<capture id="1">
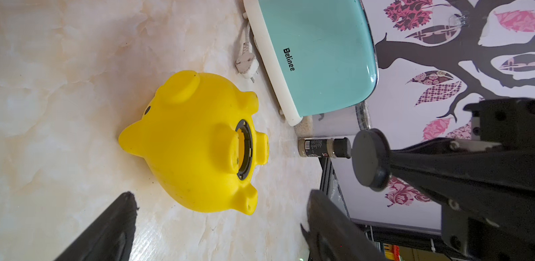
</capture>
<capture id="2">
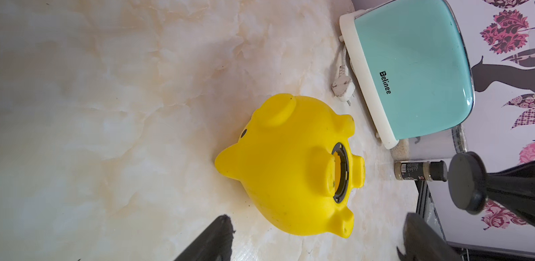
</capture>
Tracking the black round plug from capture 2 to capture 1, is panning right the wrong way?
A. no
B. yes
B. yes
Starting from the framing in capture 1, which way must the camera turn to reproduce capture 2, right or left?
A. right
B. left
B. left
